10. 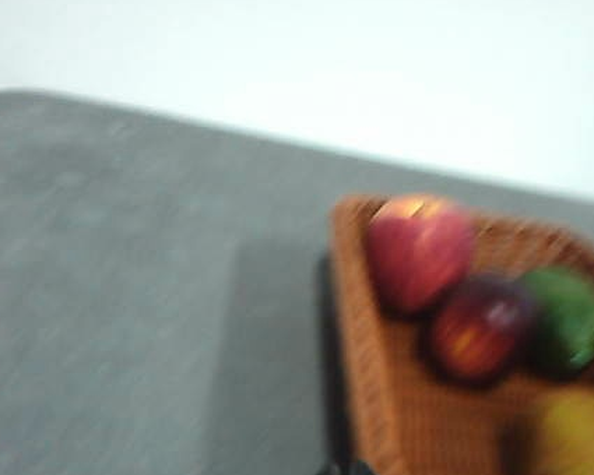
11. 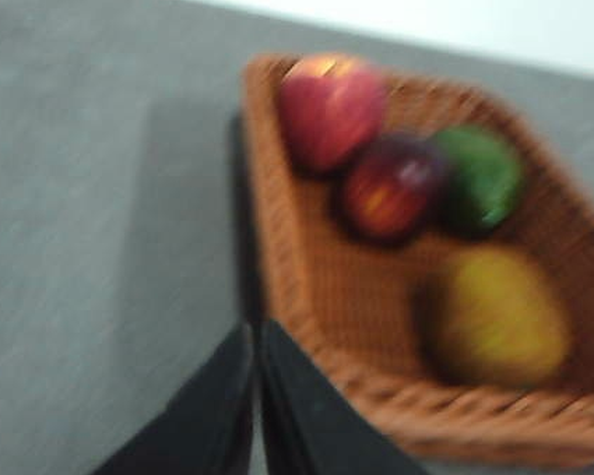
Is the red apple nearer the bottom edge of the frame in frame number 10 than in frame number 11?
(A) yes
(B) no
A
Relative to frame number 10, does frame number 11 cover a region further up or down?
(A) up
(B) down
B
